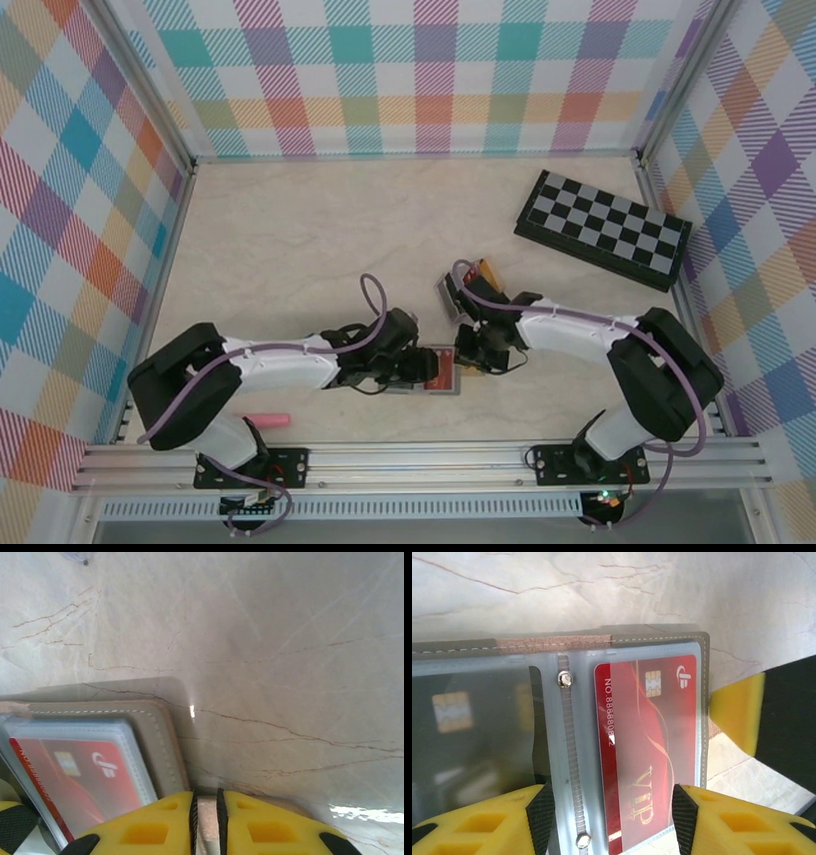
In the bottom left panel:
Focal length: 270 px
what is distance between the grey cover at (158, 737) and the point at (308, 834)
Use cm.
Estimated: 5.0cm.
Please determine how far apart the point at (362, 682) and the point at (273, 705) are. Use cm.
They're about 2.3cm apart.
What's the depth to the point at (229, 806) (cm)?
7.7cm, roughly.
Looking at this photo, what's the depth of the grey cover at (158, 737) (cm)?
It's 8.7cm away.
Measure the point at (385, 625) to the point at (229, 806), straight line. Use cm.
I get 6.0cm.
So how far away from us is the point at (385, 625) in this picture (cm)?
The point at (385, 625) sits about 5.9cm away.
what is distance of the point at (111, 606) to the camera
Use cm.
7.9cm from the camera.
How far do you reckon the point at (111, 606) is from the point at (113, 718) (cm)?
3.6cm
